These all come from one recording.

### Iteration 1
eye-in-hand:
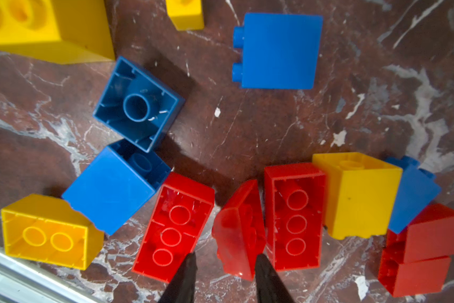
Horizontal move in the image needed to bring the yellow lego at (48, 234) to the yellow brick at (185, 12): right.
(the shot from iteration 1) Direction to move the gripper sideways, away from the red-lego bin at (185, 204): right.
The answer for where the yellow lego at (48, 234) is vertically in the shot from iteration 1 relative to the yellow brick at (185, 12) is down.

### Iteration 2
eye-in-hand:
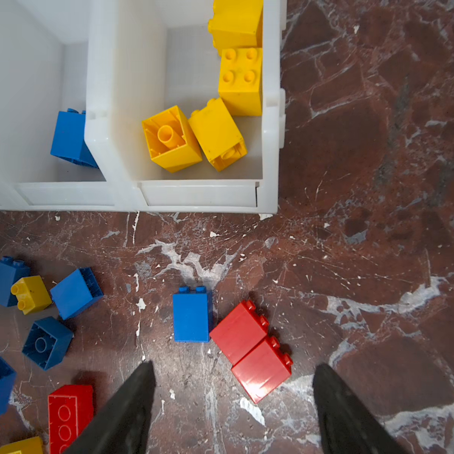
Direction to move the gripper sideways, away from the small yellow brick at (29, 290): right.
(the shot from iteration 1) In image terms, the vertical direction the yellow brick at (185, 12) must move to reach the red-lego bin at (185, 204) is down.
